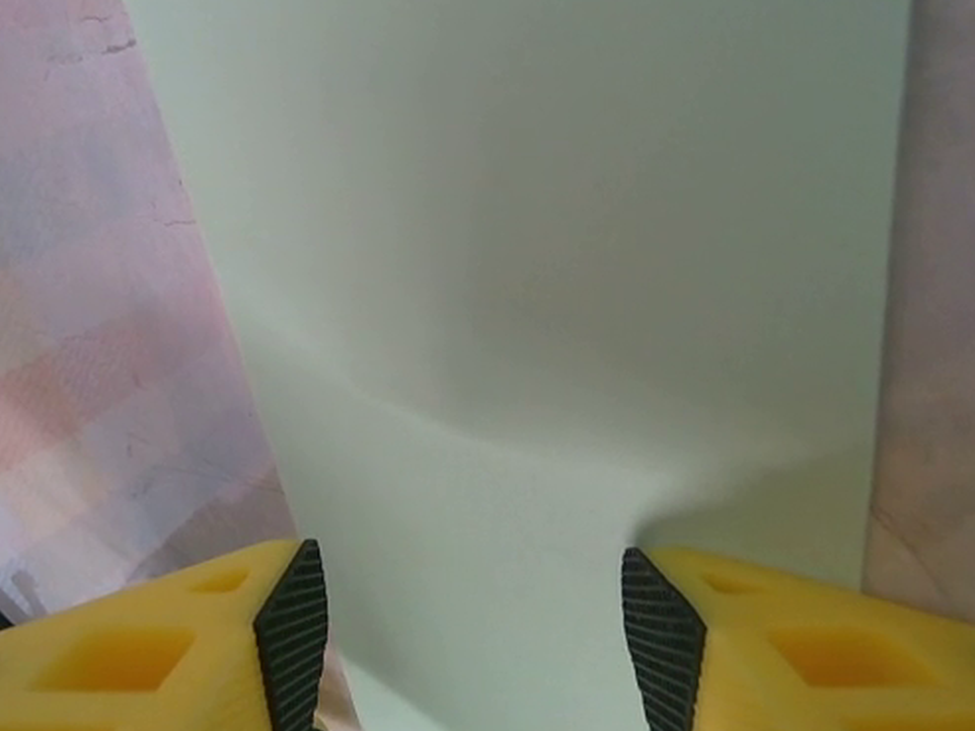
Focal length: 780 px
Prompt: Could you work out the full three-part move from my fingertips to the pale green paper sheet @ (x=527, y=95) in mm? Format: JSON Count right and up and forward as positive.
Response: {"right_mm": 4, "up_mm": 56, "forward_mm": 5}

